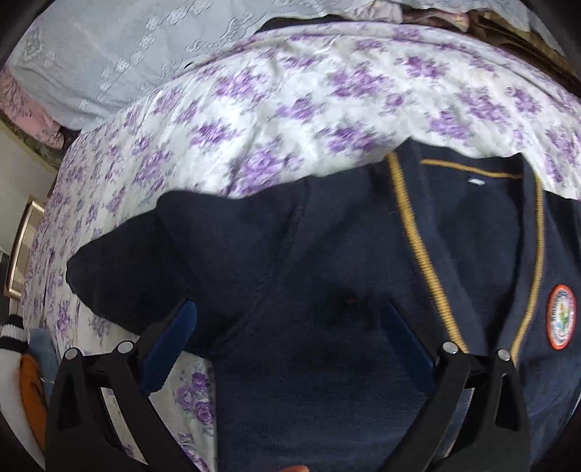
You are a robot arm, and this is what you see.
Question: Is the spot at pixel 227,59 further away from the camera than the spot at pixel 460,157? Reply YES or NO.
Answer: YES

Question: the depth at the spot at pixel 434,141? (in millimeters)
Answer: 156

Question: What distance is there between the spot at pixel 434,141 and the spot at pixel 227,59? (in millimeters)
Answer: 351

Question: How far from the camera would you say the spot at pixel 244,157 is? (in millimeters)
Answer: 207

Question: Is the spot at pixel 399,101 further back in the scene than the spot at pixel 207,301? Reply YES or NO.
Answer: YES

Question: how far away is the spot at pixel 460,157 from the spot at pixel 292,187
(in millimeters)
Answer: 147

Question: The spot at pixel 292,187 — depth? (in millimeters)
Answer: 159

